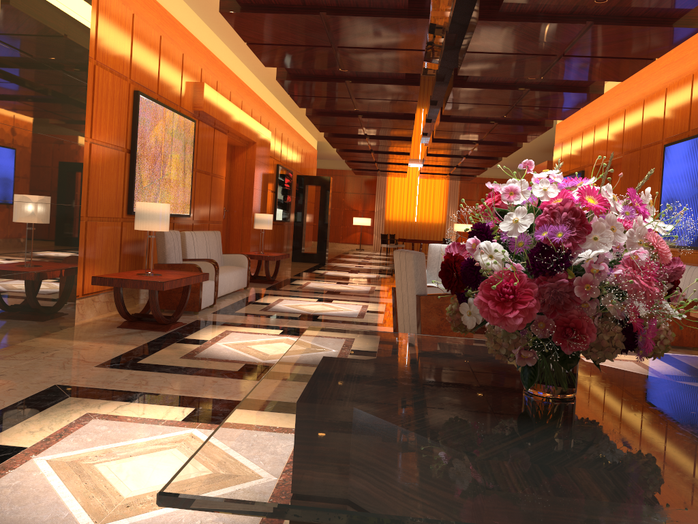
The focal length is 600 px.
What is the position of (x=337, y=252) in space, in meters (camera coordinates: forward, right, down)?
(24.97, -0.47, 0.59)

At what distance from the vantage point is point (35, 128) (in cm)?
514

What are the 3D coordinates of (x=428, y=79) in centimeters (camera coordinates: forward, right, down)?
(1208, 159, -316)

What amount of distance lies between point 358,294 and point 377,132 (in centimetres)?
470

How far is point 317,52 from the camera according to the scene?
7521 mm

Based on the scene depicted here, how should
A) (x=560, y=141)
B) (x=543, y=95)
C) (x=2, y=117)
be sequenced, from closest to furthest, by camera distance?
(x=2, y=117)
(x=543, y=95)
(x=560, y=141)

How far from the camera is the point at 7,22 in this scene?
4700 mm

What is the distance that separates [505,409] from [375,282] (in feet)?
36.8

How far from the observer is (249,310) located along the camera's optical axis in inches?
303

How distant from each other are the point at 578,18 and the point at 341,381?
547cm

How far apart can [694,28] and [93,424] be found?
20.3 feet

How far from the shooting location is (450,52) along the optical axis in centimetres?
1017

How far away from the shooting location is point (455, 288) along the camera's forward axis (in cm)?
165

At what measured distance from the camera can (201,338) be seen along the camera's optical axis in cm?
580

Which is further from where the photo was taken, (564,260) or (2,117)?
(2,117)

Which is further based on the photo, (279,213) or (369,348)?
(279,213)

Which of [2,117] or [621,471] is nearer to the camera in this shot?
[621,471]

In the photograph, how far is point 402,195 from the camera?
2852 cm

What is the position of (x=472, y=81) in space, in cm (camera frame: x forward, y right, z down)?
(885, 180, -229)

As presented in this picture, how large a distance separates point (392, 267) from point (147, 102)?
37.3 ft

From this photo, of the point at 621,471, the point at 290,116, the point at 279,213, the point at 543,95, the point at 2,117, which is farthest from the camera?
the point at 290,116

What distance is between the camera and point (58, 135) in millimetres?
5483

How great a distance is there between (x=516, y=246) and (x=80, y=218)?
546 centimetres
